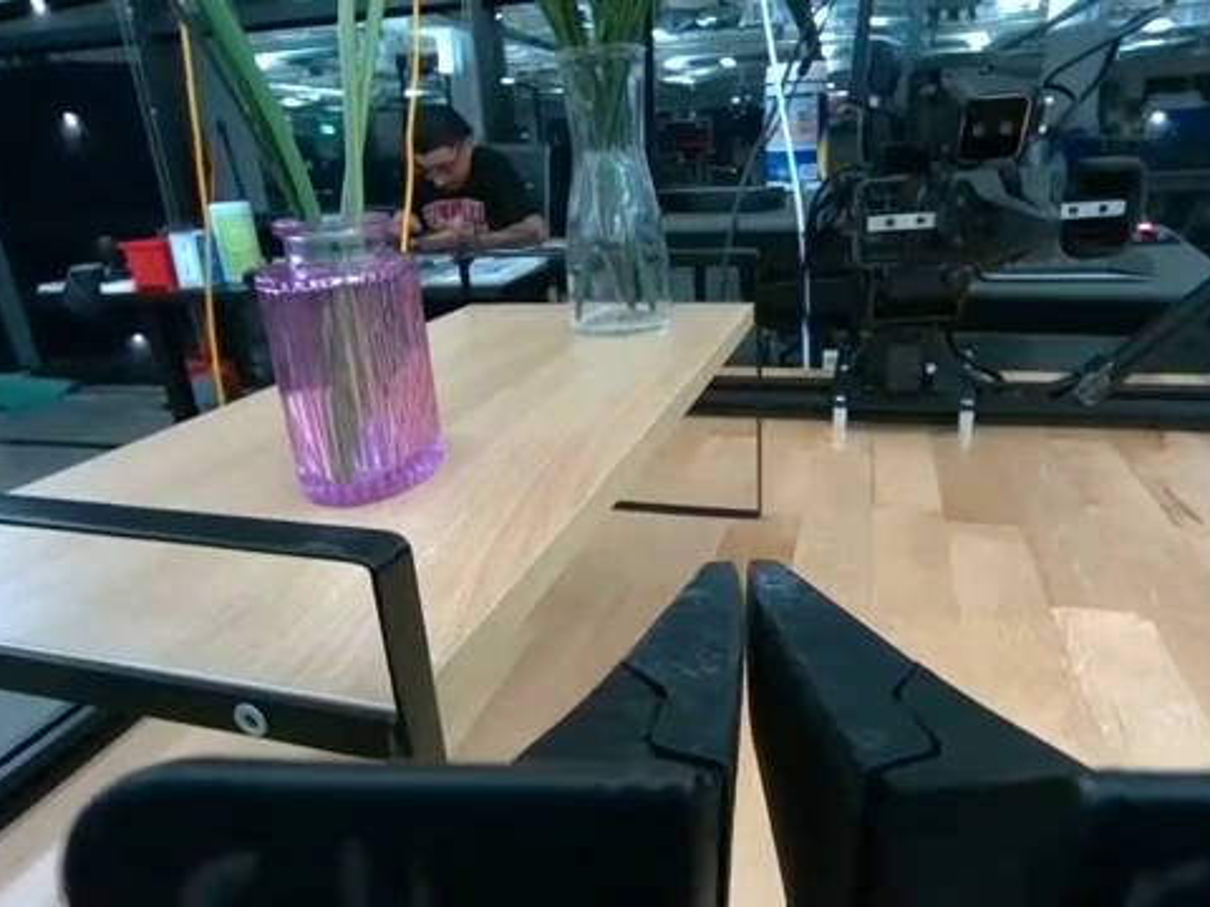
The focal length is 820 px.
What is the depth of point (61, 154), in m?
3.52
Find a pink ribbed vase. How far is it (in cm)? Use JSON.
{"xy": [341, 290], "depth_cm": 22.4}
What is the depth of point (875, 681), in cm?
7.1
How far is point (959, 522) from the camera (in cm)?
54.0
